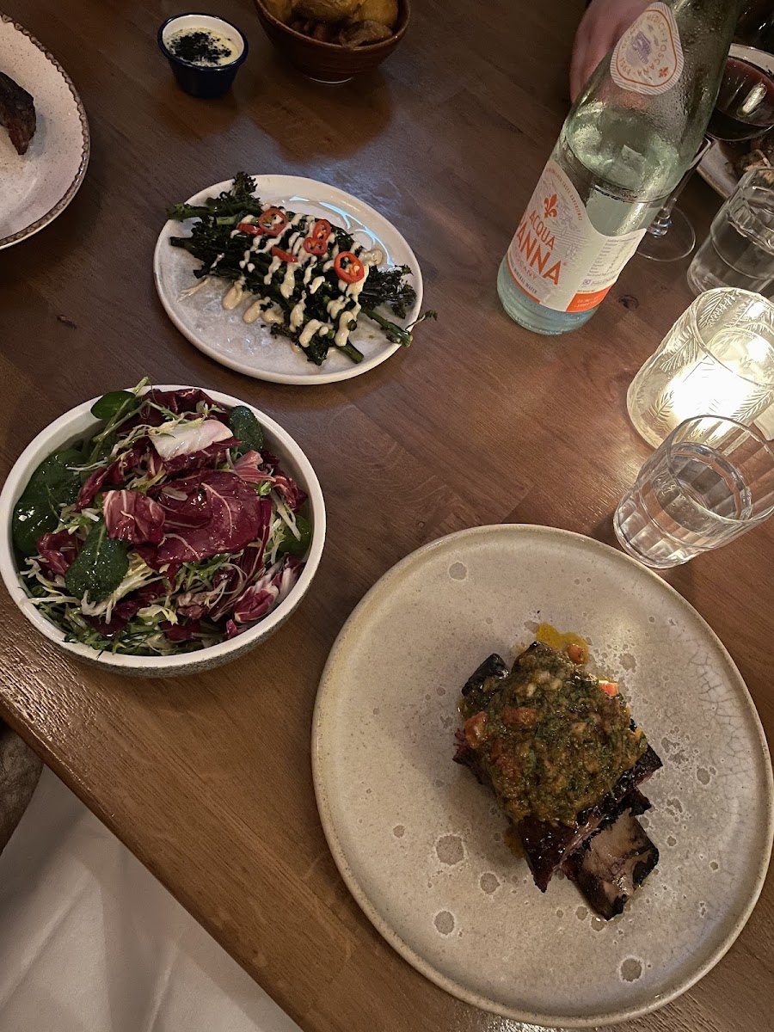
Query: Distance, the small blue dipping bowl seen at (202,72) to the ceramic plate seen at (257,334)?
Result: 24.9 cm
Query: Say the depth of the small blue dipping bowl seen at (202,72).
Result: 81.2 cm
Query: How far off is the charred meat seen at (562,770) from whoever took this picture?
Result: 56.7 cm
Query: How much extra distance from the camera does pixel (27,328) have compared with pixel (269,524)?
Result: 11.1 cm
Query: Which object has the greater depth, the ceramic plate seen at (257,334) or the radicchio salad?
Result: the ceramic plate
